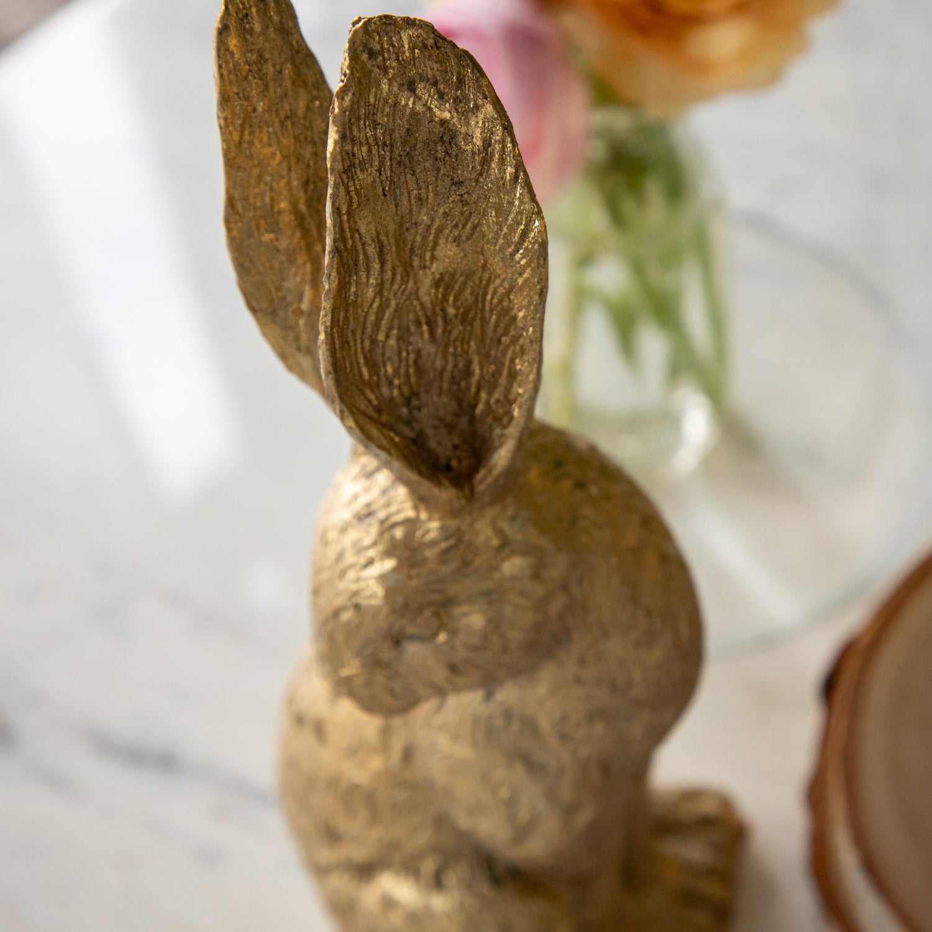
Tell me the distance between the camera and the clear glass vase. Give it in m. Digits only. 0.550
Find the true width of the clear glass vase. Give it in m. Digits only. 0.047
